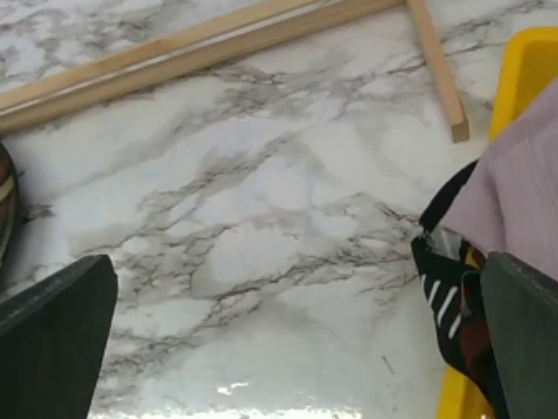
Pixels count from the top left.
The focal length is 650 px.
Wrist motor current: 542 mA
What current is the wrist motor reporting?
542 mA
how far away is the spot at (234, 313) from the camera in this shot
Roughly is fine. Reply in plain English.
Its depth is about 0.44 m.
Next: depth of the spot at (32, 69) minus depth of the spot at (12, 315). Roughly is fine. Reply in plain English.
0.49 m.
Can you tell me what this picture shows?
A gripper's two dark fingers are over a marble-patterned surface, with wooden strips at the top and a yellow container of fabric on the right.
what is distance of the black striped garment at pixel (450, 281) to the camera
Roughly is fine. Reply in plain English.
Roughly 0.32 m from the viewpoint.
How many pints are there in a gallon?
8 pints
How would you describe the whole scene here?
The view looks down on a white surface with grey marble-like veins, with two dark gripper fingers at the lower left and right. Pale wooden strips run across the top, and a yellow container on the right holds mauve and black fabric. Part of a dark, rounded object shows at the left edge.
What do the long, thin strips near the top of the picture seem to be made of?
Light-coloured wood
